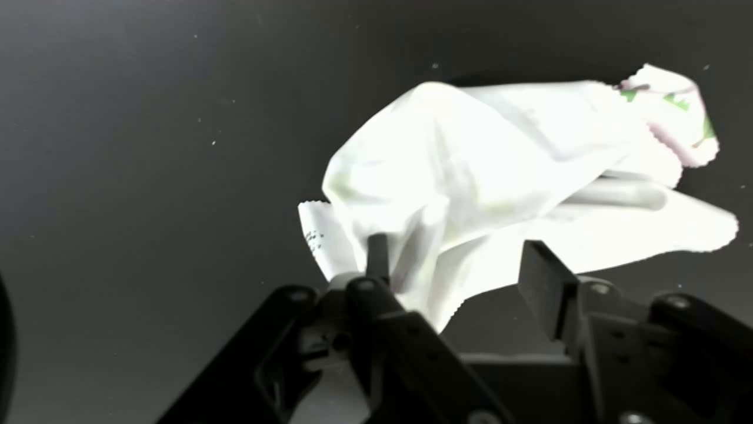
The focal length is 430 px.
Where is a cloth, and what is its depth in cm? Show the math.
Pixel: (470, 152)
Edge pixels: (307, 243), (701, 128)
Apparent size = sqrt((701 - 307)^2 + (243 - 128)^2) = 410 px
Physical size ≈ 18.2 cm
Depth = focal length * physical size / apparent size = 430 * 18.2 / 410 = 19.1 cm
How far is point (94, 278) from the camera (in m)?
0.311
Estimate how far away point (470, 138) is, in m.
0.179
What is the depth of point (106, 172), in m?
0.254
